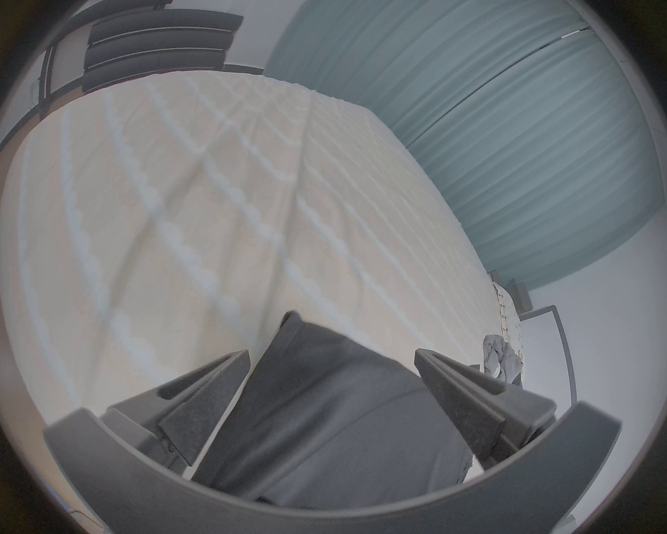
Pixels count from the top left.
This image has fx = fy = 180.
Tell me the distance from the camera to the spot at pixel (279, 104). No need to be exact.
0.30 metres
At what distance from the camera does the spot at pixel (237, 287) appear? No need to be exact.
0.14 metres
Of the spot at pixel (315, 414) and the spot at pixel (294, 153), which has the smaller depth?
The spot at pixel (315, 414)
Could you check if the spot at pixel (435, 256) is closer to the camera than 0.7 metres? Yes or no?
Yes
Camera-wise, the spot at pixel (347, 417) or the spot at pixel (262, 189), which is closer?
The spot at pixel (347, 417)
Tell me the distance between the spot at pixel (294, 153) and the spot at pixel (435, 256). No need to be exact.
0.41 metres
